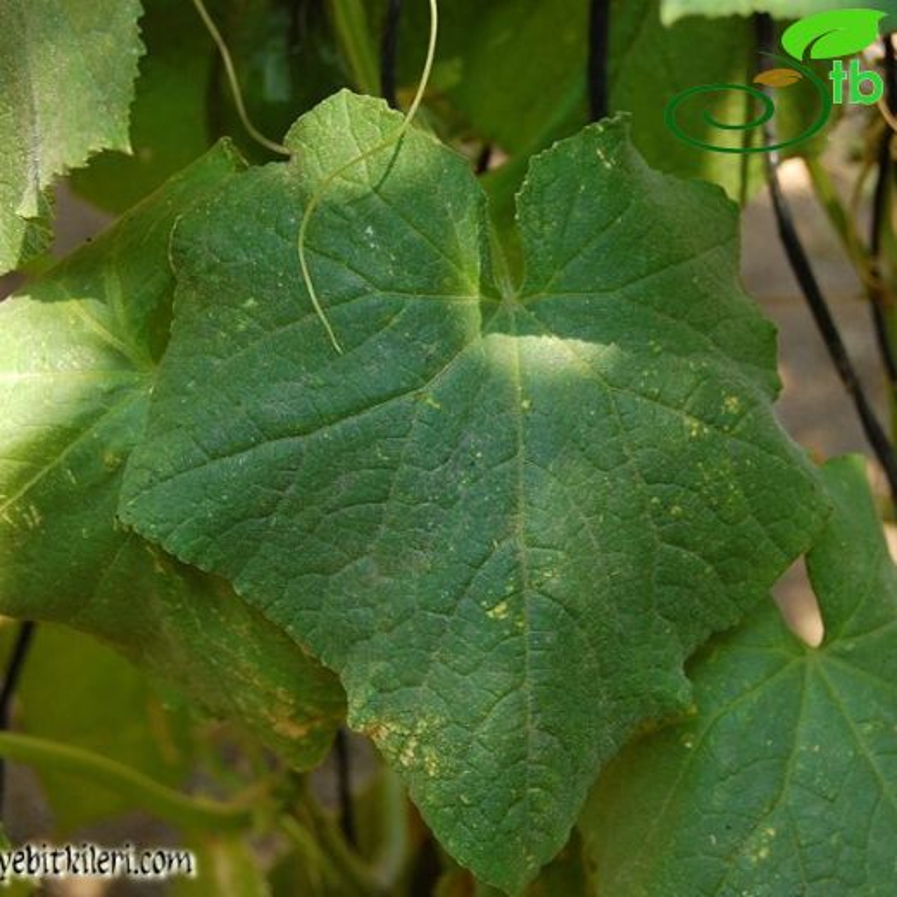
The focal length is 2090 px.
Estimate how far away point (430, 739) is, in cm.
42.4
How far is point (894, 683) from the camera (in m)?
0.461
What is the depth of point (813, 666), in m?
0.460
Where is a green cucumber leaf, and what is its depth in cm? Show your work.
Position in the image: (473, 457)
Edge pixels: (314, 112), (618, 740)
Size in the image = √((618 - 314)² + (740 - 112)²) = 698 px
Actual size ≈ 14.5 cm
Distance = focal length · actual size / size in the image = 2090 · 14.5 / 698 = 43.4 cm
